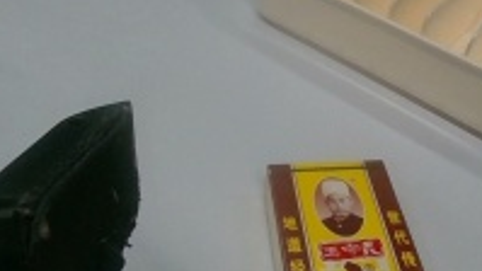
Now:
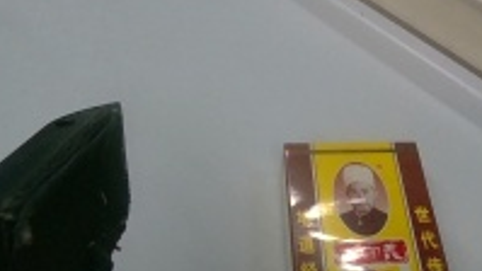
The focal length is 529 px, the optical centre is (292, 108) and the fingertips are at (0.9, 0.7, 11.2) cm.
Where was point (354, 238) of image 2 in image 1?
[335, 239]
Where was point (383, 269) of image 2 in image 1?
[364, 263]
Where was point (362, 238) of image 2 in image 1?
[342, 238]
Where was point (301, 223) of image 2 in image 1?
[288, 228]
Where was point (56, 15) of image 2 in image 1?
[52, 68]
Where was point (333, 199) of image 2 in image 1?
[314, 208]
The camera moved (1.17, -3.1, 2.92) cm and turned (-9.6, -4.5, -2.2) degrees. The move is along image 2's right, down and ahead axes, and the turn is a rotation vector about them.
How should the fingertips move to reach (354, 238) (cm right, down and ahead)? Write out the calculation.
Match in image 1: (335, 239)
Lens distortion: small
Corrected for the turn = (335, 239) rotated by (9.6, 4.5, 2.2) degrees = (372, 151)
Parallax in y = 151 - 238 = -87 px
Pixels from centre = 151 - 108 = 43 px
Depth = (focal length × move down - pixels from centre × move ahead) / parallax = (529 × (-3.1) - 43 × 2.92) / (-87) = (-1639.9 - 125.56) / (-87) = -1765.46 / (-87) = 20.3 cm
Right of the camera = (x - centre x) × depth / focal length = (354 - 292) × 20.3 / 529 = 2.4 cm
Down from the camera = (y - centre y) × depth / focal length = (238 - 108) × 20.3 / 529 = 5.0 cm
Offset = (right, down, depth) - fingertips = (2.4, 5.0, 20.3) - (0.9, 0.7, 11.2) = (1.5, 4.3, 9.1) cm
Would the fingertips close on that exact spot? no
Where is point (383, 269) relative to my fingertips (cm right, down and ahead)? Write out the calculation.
Match in image 1: (364, 263)
Lens distortion: small
Corrected for the turn = (364, 263) rotated by (9.6, 4.5, 2.2) degrees = (399, 175)
Parallax in y = 175 - 269 = -94 px
Pixels from centre = 175 - 108 = 67 px
Depth = (focal length × move down - pixels from centre × move ahead) / parallax = (529 × (-3.1) - 67 × 2.92) / (-94) = (-1639.9 - 195.64) / (-94) = -1835.54 / (-94) = 19.5 cm
Right of the camera = (x - centre x) × depth / focal length = (383 - 292) × 19.5 / 529 = 3.4 cm
Down from the camera = (y - centre y) × depth / focal length = (269 - 108) × 19.5 / 529 = 5.9 cm
Offset = (right, down, depth) - fingertips = (3.4, 5.9, 19.5) - (0.9, 0.7, 11.2) = (2.5, 5.2, 8.3) cm
Would the fingertips close on that exact spot? no
